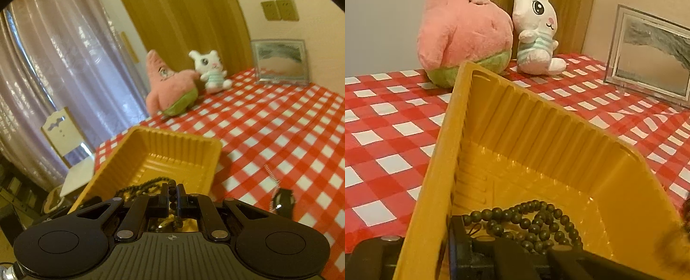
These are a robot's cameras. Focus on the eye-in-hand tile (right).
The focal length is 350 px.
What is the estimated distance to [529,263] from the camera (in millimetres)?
90

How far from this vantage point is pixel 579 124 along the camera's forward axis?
34.6 centimetres

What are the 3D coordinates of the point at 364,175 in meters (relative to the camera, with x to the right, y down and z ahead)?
(-0.139, 0.033, 0.298)

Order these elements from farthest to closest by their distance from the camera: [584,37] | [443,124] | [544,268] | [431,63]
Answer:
[584,37], [431,63], [443,124], [544,268]

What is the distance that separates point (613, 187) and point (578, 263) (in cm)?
28.1

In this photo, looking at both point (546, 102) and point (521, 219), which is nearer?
point (521, 219)

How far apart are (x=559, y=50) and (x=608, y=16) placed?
17.5 centimetres

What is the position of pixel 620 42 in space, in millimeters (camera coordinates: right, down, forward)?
(228, -205, 719)

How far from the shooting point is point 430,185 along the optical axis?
14.7cm

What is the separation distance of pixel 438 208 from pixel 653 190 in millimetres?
233

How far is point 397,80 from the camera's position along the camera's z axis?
1.703 feet

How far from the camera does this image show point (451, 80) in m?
0.511

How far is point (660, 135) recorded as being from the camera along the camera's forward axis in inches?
22.53

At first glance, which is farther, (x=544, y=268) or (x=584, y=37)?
(x=584, y=37)

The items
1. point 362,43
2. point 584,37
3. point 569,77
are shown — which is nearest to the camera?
point 569,77

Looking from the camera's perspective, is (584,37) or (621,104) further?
(584,37)

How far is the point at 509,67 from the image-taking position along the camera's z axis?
2.239 feet

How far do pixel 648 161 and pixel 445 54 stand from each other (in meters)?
0.326

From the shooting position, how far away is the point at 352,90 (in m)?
0.450

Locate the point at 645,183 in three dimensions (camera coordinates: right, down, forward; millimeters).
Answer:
(124, 40, 319)

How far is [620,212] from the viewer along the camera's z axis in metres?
0.325

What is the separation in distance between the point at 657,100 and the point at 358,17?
0.741 m

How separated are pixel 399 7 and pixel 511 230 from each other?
561 millimetres
